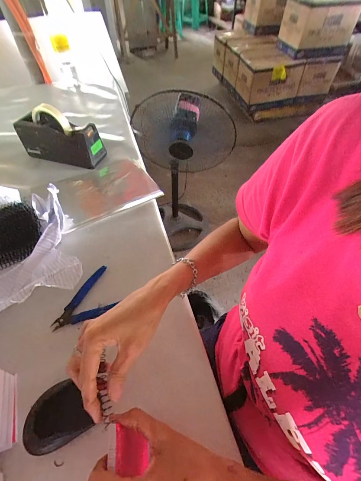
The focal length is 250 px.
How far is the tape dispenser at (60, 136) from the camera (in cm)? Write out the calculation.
Opposite edges: (16, 120), (103, 158)
Physical size ~ 23.9 cm
Size in the image = sqrt((103 - 16)**2 + (158 - 120)**2) = 95 px
Depth = focal length * physical size / size in the image = 250 * 23.9 / 95 = 62.9 cm
